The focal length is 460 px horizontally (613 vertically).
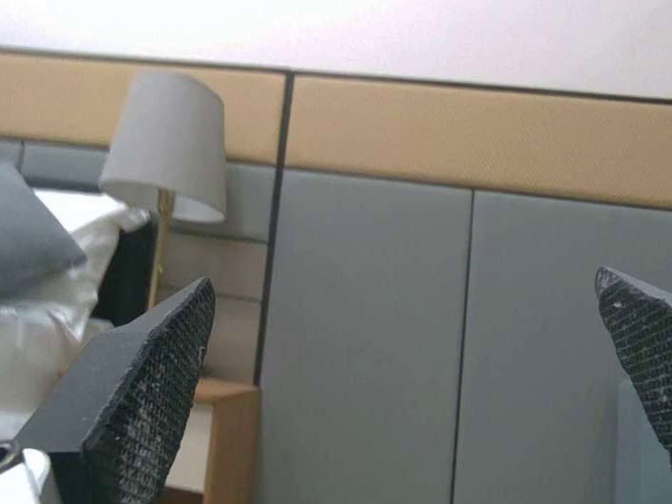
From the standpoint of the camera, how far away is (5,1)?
5.389 ft

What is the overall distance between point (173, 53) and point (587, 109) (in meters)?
1.183

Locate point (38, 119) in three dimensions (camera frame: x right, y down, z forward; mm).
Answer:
(-922, -308, 1520)

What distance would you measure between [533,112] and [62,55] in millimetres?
1429

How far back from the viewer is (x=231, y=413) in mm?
1017

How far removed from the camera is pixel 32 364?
0.963 meters

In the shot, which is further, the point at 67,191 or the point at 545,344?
the point at 67,191

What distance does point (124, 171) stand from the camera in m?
1.142

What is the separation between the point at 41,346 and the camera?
0.982 m

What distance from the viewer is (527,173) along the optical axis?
114.9 centimetres

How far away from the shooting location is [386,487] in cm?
111.3

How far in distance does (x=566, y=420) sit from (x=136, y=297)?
1.140 metres

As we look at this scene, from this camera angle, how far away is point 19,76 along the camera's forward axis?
156.3 cm

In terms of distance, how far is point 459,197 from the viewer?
3.858 ft

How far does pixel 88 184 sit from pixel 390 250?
0.924 m

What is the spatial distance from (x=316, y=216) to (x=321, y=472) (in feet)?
1.631

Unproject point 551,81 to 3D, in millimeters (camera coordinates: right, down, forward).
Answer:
(565, -334, 1192)

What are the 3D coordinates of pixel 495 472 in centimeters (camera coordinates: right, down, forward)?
(37.8, 39.0, 105.6)

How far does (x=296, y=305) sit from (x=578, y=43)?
902 millimetres
